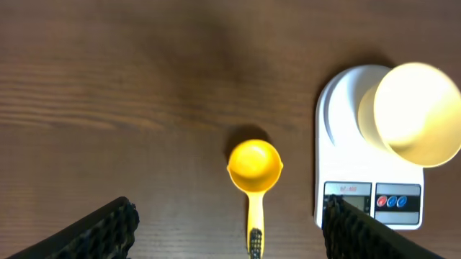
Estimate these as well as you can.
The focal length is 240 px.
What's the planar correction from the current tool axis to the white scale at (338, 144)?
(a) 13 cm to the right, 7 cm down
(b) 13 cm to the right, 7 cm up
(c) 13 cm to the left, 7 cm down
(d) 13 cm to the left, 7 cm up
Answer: (a)
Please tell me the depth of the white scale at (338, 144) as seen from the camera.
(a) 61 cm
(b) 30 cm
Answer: (b)
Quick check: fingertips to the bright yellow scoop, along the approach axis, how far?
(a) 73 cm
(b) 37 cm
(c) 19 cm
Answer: (c)
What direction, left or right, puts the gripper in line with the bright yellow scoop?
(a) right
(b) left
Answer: (a)
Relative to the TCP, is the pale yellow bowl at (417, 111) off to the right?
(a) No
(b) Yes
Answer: (b)
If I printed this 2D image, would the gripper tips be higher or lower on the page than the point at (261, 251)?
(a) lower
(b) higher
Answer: (b)
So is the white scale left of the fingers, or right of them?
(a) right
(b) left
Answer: (a)
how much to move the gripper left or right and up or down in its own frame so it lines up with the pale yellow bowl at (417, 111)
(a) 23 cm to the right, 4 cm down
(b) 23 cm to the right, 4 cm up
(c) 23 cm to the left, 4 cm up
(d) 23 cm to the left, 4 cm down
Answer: (a)
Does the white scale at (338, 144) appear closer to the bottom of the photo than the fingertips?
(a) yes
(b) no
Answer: (b)
